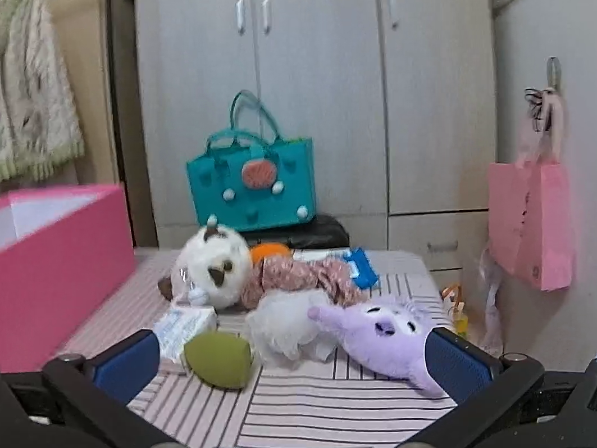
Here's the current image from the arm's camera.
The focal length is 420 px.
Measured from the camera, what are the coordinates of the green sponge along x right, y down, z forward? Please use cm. (-5.0, 8.4, 28.3)
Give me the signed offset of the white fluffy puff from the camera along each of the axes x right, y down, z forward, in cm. (-0.1, 6.4, 29.8)
